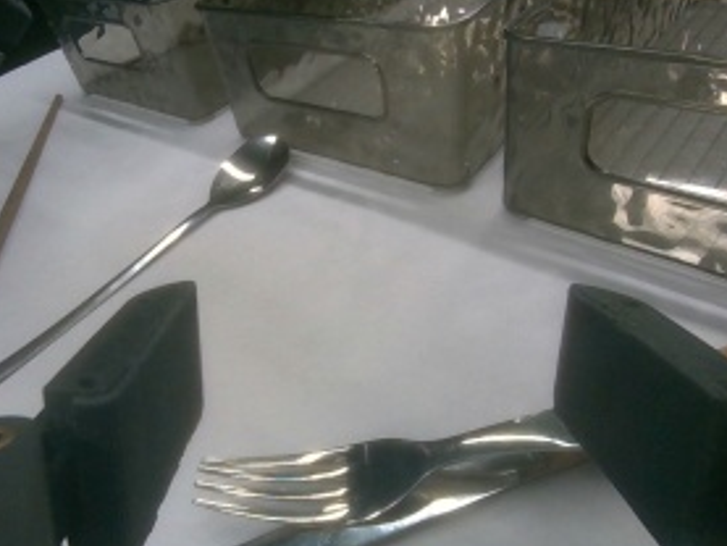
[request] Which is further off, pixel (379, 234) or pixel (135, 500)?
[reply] Pixel (379, 234)
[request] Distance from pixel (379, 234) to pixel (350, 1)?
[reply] 23.3 cm
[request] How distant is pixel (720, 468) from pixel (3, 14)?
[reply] 37.8 cm
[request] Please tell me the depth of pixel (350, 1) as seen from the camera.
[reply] 40.4 cm
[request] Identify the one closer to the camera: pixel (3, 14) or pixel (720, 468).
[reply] Pixel (720, 468)
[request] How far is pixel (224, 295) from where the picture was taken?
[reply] 23.7 cm
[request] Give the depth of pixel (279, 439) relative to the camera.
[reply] 18.2 cm
